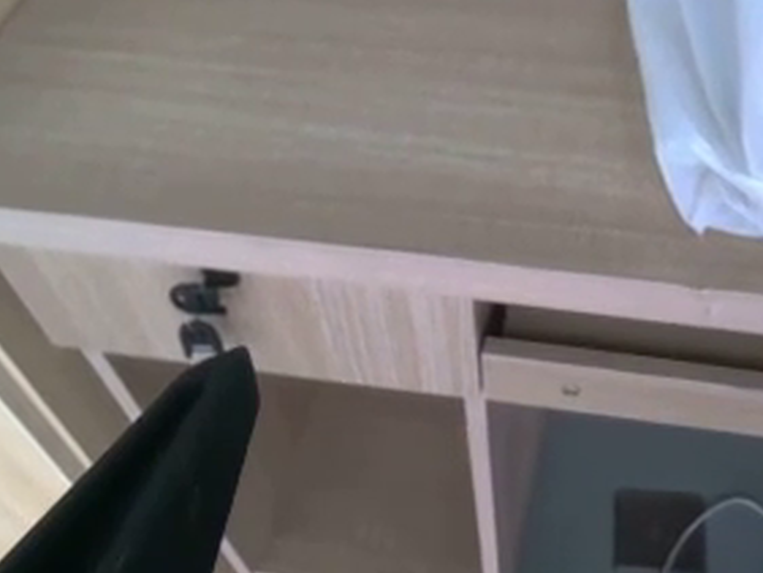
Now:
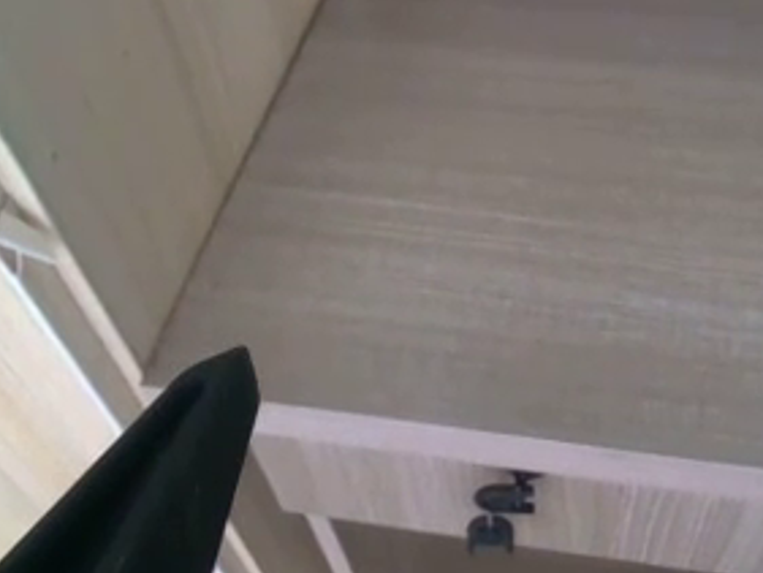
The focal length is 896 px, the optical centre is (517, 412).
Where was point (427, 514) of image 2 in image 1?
[163, 334]
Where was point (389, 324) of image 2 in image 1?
[96, 147]
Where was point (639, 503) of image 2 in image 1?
[327, 310]
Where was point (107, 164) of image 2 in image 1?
out of view
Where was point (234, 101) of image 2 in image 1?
out of view
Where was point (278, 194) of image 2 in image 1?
[25, 51]
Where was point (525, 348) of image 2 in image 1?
[207, 165]
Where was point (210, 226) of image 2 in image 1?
out of view
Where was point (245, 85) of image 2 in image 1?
out of view
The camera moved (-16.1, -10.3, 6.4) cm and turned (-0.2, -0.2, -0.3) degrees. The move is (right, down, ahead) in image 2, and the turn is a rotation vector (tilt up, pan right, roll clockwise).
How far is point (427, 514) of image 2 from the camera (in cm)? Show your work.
In image 1: (163, 334)
Lens distortion: small
Corrected for the turn = (163, 334) rotated by (0.2, 0.2, 0.3) degrees = (167, 329)
Parallax in x = 167 - 427 = -260 px
Pixels from centre = 167 - 517 = -350 px
Depth = (focal length * move right - pixels from centre * move ahead) / parallax = (896 * (-16.1) - (-350) * 6.4) / (-260) = (-14425.6 - (-2240)) / (-260) = -12185.6 / (-260) = 46.9 cm
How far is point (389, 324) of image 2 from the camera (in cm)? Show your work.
In image 1: (96, 147)
Lens distortion: small
Corrected for the turn = (96, 147) rotated by (0.2, 0.2, 0.3) degrees = (101, 142)
Parallax in x = 101 - 389 = -288 px
Pixels from centre = 101 - 517 = -416 px
Depth = (focal length * move right - pixels from centre * move ahead) / parallax = (896 * (-16.1) - (-416) * 6.4) / (-288) = (-14425.6 - (-2662.4)) / (-288) = -11763.2 / (-288) = 40.8 cm
